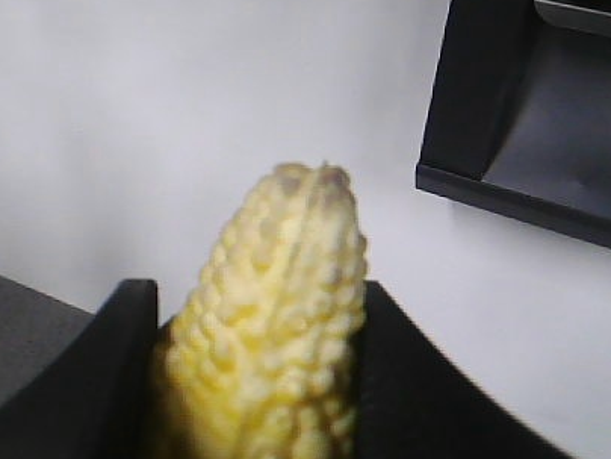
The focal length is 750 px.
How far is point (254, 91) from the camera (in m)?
0.549
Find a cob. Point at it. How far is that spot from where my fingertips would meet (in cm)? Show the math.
Where the fingertips would meet: pixel (255, 335), depth ≈ 12.0 cm
Cob: pixel (247, 452), depth ≈ 8.3 cm
Ahead = object depth - fingertip depth = 8.3 - 12.0 = -3.7 cm
Right of the fingertips ≈ -0.1 cm
Down from the fingertips ≈ 0.4 cm
Distance = √(ahead² + right² + down²) = √((-3.7)² + (-0.1)² + 0.4²) = 3.7 cm
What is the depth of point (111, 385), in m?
0.082
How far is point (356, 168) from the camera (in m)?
0.544
